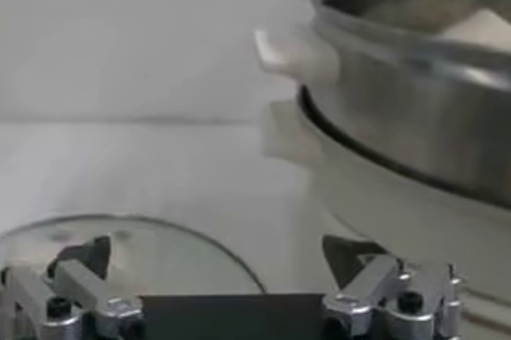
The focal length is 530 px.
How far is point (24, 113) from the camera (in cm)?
71.2
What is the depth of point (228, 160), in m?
0.610
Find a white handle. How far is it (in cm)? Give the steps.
Position in the image: (299, 55)
Endpoints: (258, 54), (337, 54)
Span in pixels = 337 - 258 = 79 px
True span ≈ 4.6 cm
Distance from the camera = focal length × true span / span in pixels = 530 × 4.6 / 79 = 30.9 cm
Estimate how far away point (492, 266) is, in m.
0.263
